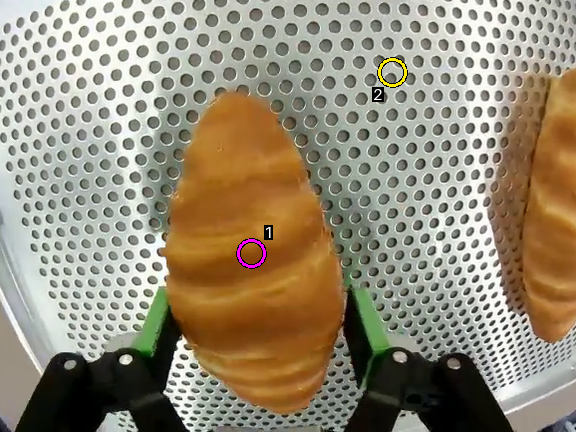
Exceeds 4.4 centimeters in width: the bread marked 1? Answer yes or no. Yes.
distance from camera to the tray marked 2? 12.8 centimeters.
